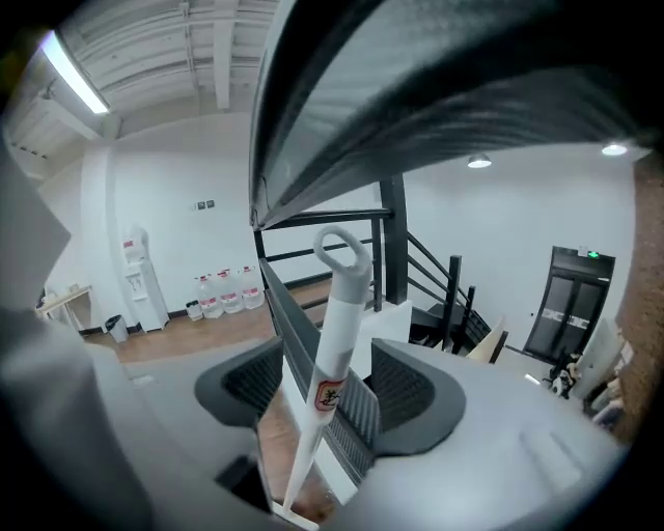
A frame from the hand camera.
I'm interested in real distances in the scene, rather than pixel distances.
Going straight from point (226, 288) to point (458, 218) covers 552.0cm.
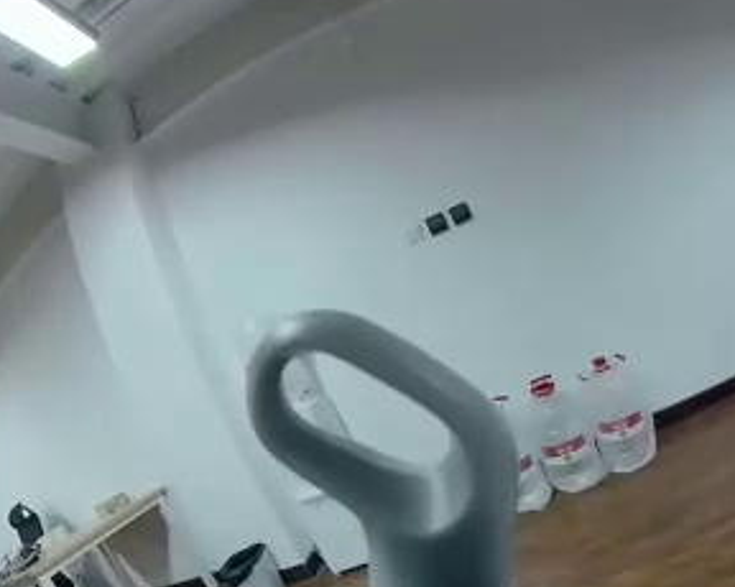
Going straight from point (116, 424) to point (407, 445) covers 183.1cm.
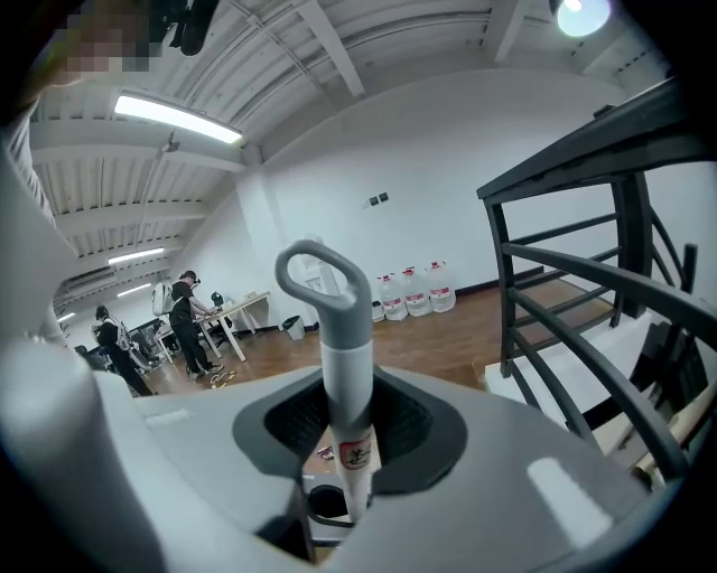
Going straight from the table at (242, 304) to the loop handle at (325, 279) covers 136.0cm.
